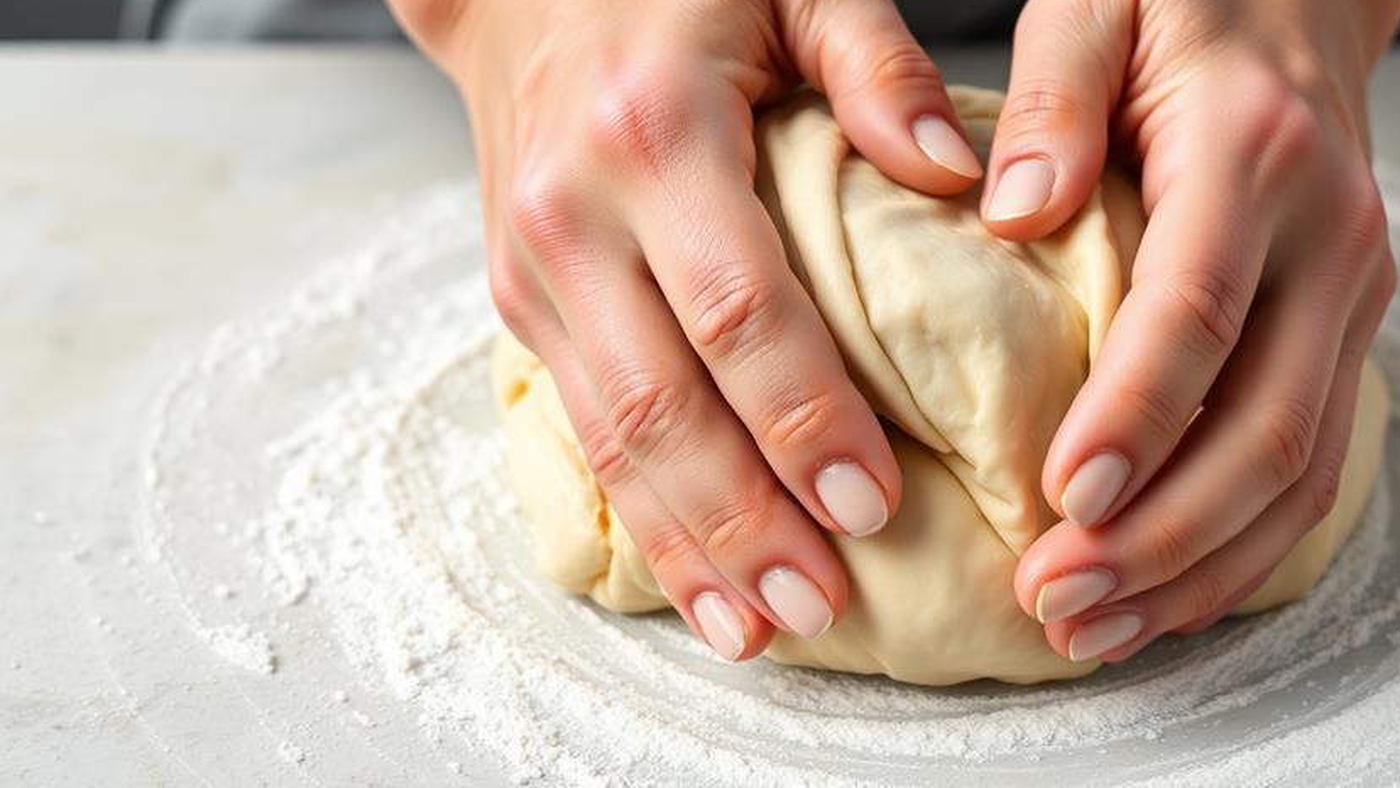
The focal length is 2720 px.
Prompt: Compute the real length of the dough near (935, 401).
1. 9.0 centimetres
2. 18.0 centimetres
Response: 2.

Prompt: How much distance separates the camera from the dough near (935, 401)?
1. 56.2 centimetres
2. 123.3 centimetres
Response: 1.

